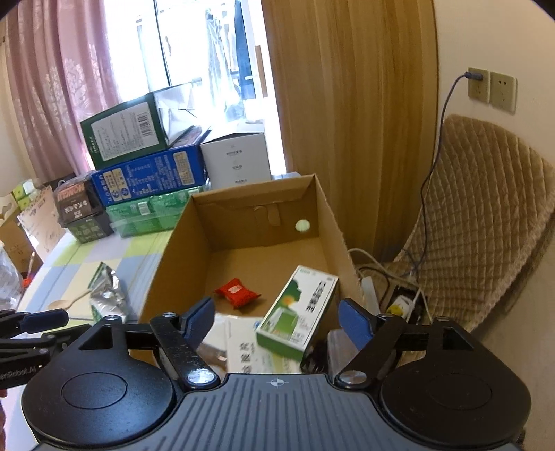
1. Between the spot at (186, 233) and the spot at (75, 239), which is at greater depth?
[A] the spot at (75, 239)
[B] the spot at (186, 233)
[A]
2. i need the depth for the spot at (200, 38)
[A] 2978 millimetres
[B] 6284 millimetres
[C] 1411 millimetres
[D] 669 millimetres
[C]
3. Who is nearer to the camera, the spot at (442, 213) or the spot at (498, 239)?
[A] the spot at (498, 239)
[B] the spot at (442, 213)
[A]
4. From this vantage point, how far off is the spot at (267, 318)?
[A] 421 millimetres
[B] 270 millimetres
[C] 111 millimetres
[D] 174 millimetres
[B]
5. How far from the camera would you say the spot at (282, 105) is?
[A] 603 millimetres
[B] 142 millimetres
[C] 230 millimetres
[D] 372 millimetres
[A]
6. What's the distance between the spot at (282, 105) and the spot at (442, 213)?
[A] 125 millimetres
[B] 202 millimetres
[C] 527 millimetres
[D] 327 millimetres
[C]
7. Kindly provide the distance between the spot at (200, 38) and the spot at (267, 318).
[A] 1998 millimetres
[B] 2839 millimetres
[A]
